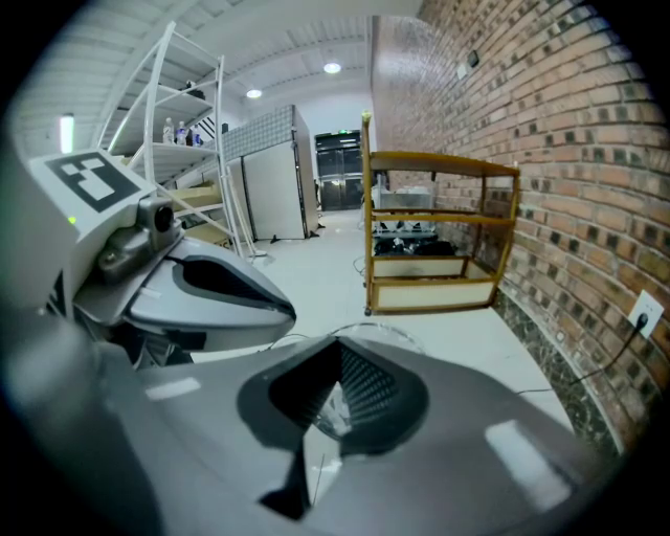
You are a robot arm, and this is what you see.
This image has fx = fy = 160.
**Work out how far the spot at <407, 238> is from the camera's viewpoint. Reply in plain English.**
Approximately 137.1 centimeters.

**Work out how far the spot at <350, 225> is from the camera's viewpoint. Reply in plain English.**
Approximately 284.4 centimeters.

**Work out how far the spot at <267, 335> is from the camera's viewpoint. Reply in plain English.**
Approximately 9.3 centimeters.

